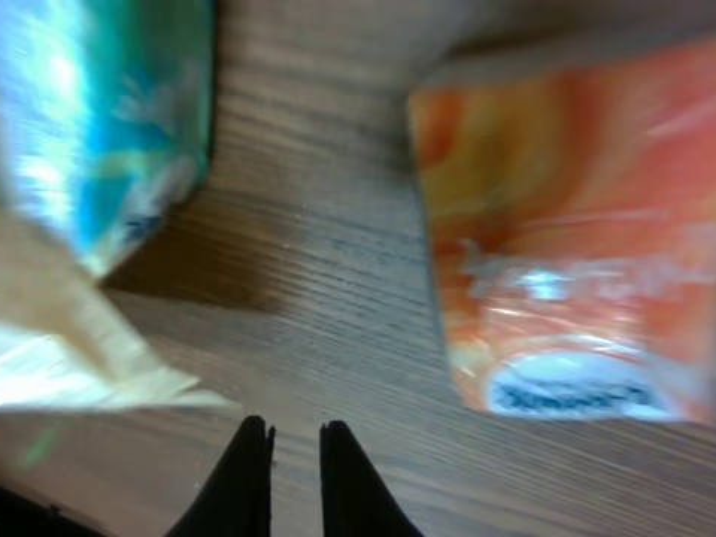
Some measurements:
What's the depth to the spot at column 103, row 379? approx. 10.6 centimetres
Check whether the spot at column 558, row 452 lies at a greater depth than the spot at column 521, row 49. yep
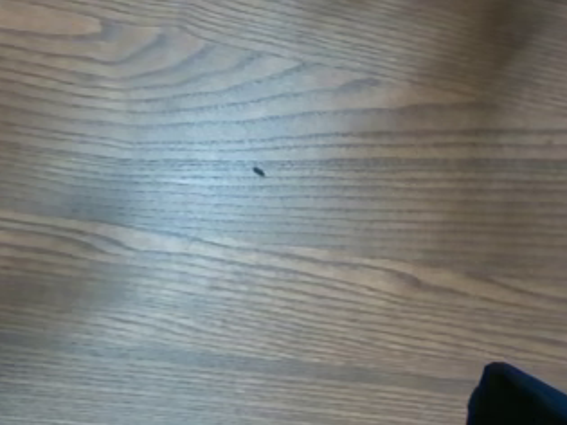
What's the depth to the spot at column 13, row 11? approx. 31.8 centimetres
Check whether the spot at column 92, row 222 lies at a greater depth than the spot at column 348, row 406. nope
